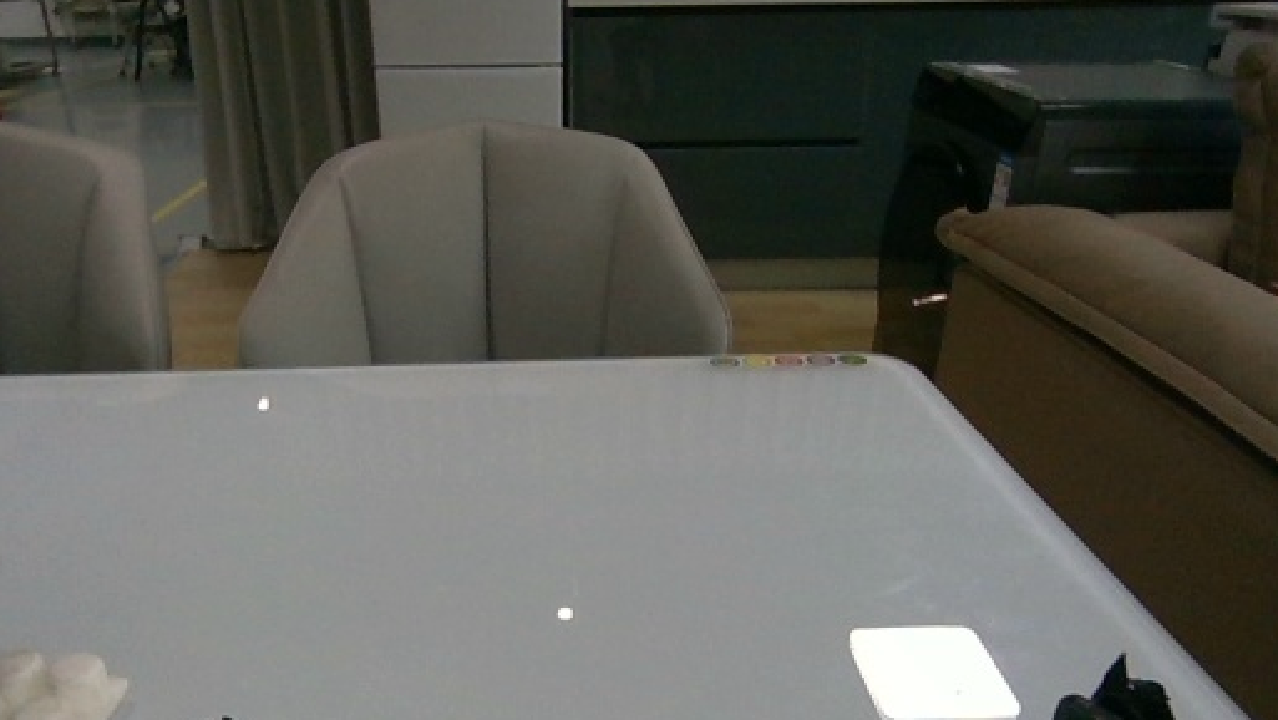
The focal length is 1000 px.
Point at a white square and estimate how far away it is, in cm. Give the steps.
Position in the image: (927, 671)
Edge pixels: (863, 675), (1002, 675)
Apparent size = 1002 − 863 = 139 px
Physical size ≈ 7.3 cm
Depth = focal length × physical size / apparent size = 1000 × 7.3 / 139 = 52.5 cm
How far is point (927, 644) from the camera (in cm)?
53.7
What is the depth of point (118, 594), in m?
0.58
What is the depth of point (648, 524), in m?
0.65
